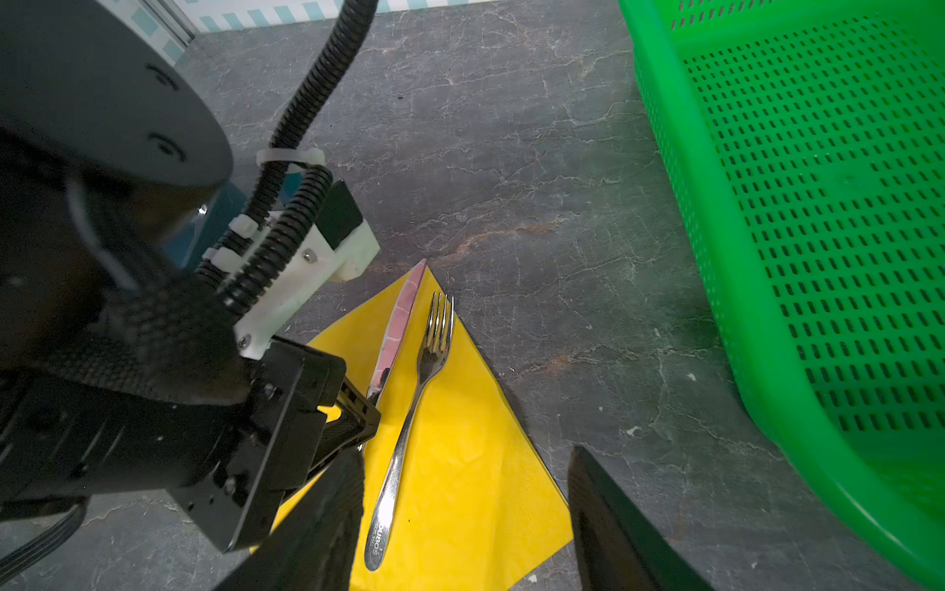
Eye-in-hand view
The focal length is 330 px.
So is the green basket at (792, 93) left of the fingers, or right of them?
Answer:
right
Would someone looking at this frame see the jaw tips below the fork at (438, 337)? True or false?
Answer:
true
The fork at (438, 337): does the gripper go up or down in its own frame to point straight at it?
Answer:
down
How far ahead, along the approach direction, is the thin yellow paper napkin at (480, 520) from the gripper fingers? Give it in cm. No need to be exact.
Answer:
roughly 6 centimetres
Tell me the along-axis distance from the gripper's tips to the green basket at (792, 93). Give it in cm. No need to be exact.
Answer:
roughly 21 centimetres
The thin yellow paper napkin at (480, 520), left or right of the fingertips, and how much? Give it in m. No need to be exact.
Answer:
0.01 metres right
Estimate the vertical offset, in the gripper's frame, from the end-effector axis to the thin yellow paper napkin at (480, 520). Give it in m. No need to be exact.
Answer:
0.12 metres down
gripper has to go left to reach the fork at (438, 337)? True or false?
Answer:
true
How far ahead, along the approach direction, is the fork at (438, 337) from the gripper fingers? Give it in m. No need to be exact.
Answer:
roughly 0.14 metres
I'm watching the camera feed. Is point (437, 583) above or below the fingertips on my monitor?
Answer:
below
